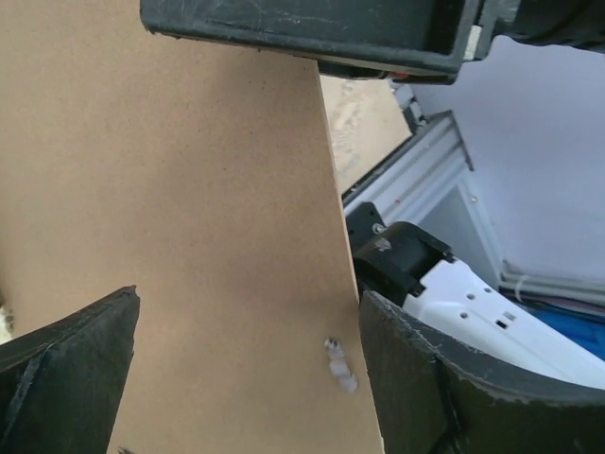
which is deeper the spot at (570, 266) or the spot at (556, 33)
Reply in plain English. As for the spot at (570, 266) and the spot at (556, 33), the farther away is the spot at (570, 266).
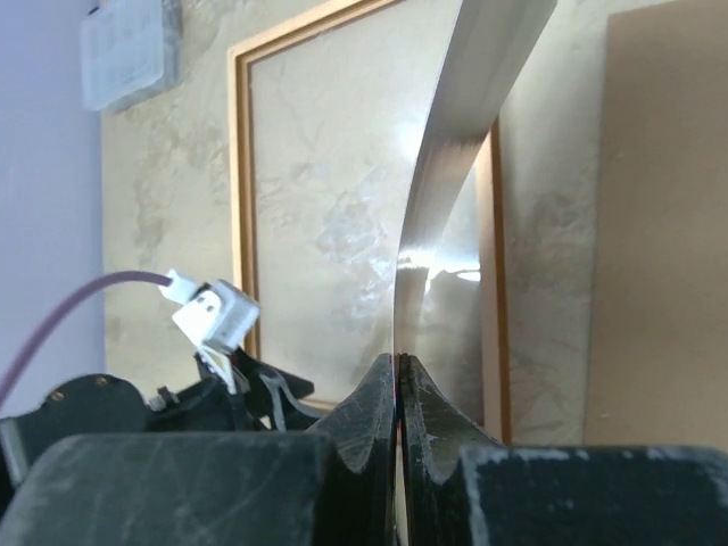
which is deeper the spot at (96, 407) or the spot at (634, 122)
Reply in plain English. As for the spot at (96, 407) and the spot at (634, 122), the farther away is the spot at (634, 122).
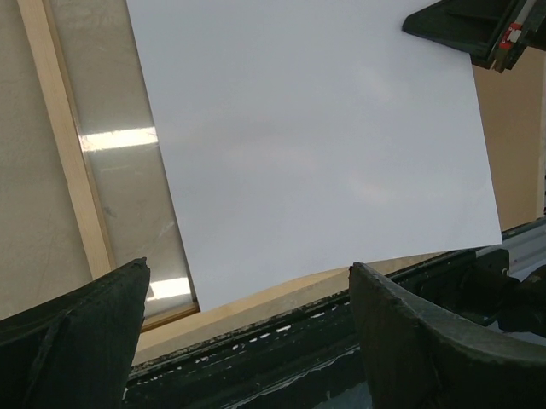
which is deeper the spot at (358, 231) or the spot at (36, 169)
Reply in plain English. As for the spot at (358, 231) and the spot at (36, 169), the farther away is the spot at (358, 231).
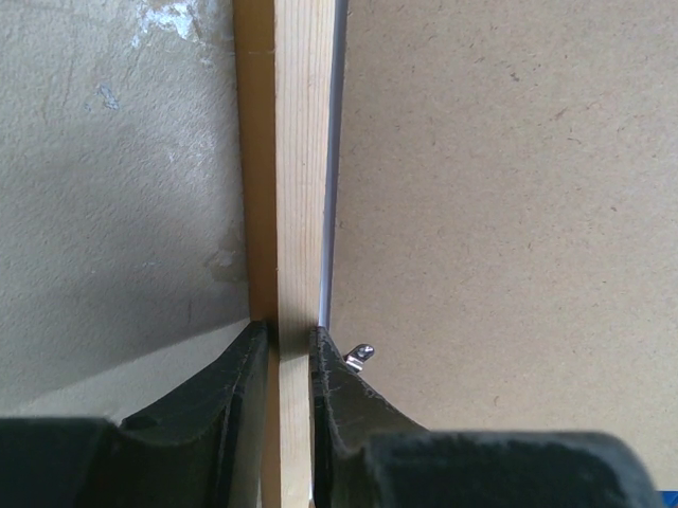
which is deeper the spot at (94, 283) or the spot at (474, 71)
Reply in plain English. As for the spot at (94, 283) and the spot at (474, 71), the farther away is the spot at (474, 71).
